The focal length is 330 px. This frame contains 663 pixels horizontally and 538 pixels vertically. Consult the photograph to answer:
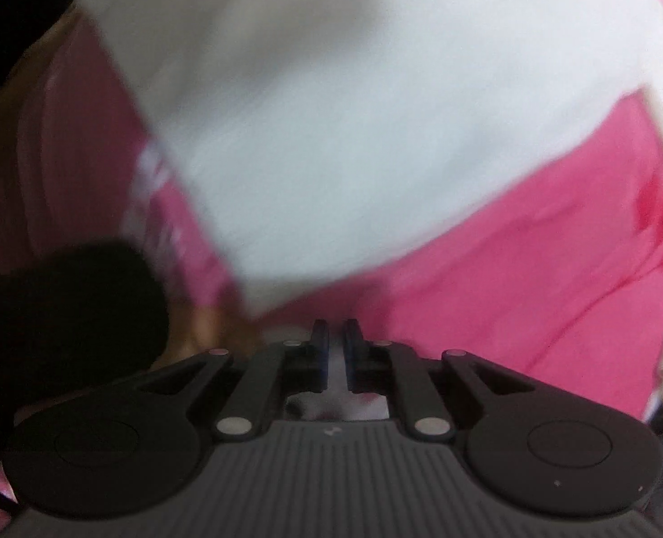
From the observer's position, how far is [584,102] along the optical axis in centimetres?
15.6

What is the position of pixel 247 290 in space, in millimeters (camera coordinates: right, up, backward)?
(-41, -11, -160)

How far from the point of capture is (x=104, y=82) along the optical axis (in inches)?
6.36

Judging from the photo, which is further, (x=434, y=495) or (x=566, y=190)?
(x=566, y=190)

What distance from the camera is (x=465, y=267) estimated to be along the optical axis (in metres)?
0.165

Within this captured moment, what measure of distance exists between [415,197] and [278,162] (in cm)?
6.9

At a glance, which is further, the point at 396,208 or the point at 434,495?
the point at 396,208

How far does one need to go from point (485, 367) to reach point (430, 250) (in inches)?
3.52

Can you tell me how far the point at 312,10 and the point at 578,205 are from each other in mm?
199

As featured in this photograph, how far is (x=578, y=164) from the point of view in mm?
160

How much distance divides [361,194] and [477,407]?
0.116 meters

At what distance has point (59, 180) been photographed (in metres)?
0.163

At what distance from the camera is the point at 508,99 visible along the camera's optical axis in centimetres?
15.8

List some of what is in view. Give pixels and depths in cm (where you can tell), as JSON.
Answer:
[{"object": "white shirt", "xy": [350, 130], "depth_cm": 15.8}, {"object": "dark sleeve", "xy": [57, 314]}, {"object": "pink bedspread", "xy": [507, 297], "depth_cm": 16.7}]

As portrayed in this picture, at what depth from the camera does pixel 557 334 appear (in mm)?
170

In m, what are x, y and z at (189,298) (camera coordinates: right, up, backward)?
(-0.071, -0.015, -0.160)

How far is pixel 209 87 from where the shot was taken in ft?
0.519
